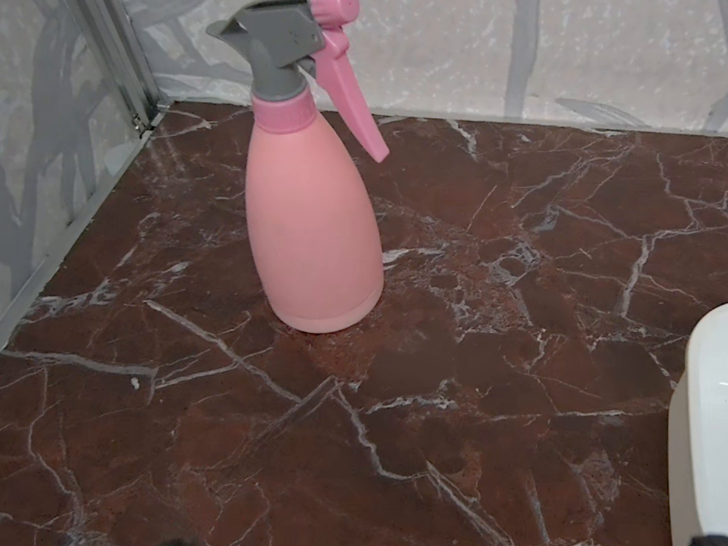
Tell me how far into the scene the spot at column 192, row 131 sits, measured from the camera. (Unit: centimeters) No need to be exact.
About 51 centimeters.

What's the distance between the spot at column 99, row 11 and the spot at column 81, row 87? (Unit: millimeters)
About 68 millimeters.

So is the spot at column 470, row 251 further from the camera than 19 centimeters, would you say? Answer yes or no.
Yes.

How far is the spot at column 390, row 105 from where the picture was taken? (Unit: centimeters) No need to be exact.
About 54 centimeters.

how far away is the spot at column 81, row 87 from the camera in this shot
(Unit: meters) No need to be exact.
About 0.52 meters.

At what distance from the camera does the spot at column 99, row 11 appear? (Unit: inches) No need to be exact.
About 20 inches.

